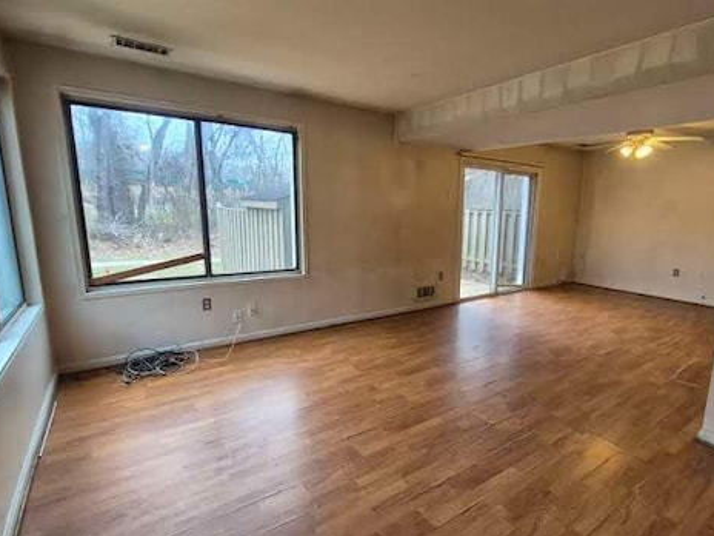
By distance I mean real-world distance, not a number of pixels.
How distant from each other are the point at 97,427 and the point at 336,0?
2791 millimetres

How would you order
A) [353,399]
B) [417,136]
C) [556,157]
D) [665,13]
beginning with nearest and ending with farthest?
[665,13]
[353,399]
[417,136]
[556,157]

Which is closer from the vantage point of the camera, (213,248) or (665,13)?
(665,13)

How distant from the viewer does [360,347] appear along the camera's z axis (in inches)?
152

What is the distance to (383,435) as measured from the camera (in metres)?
2.36

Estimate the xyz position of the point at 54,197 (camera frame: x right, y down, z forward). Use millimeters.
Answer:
(-2135, -492, 3249)

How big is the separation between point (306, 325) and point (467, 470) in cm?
269

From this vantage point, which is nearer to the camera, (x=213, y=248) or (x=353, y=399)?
(x=353, y=399)

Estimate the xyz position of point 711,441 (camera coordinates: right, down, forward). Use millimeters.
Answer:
(2087, 1020, 2044)

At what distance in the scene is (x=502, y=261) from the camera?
630 centimetres

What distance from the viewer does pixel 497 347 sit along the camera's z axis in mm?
3727

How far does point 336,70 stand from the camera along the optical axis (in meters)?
3.20

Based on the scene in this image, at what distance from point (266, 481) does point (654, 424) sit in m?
2.36

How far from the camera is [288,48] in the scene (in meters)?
2.83

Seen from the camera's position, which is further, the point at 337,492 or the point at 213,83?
the point at 213,83

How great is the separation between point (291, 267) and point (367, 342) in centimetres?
114

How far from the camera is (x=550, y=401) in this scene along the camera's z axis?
2.64 meters

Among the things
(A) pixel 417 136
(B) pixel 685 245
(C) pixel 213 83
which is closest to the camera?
(C) pixel 213 83

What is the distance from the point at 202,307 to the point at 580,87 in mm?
3549

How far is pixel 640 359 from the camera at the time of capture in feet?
10.7

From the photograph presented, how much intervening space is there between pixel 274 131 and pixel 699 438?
416 cm

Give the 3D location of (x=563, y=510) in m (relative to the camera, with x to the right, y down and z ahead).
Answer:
(0.95, 1.12, 1.68)

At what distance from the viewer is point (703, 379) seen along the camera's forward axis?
2.82 m
